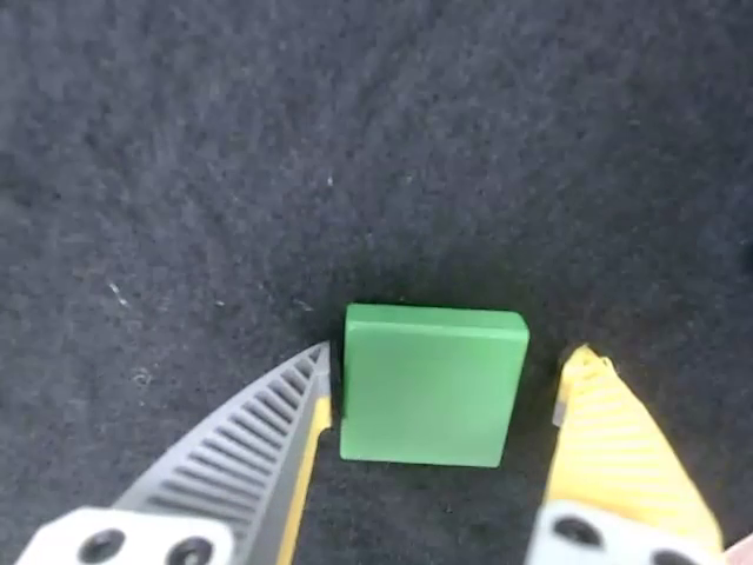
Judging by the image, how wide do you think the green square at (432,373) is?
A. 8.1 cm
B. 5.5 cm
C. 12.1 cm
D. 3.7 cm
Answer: D
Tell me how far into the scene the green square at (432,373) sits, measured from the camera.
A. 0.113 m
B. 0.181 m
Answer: A
